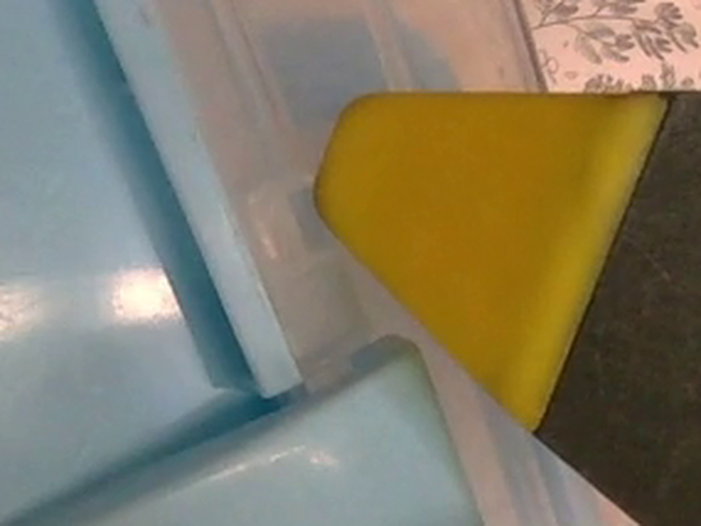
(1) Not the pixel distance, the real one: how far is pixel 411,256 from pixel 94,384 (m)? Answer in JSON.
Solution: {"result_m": 0.034}
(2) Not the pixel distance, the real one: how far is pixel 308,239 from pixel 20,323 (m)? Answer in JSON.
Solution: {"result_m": 0.032}
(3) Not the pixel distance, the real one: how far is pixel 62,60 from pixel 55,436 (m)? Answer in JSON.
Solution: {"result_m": 0.036}
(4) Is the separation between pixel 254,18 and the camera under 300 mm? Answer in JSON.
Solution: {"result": true}
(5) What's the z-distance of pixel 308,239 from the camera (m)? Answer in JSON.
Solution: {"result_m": 0.113}
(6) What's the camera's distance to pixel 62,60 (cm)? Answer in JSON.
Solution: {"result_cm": 9.9}
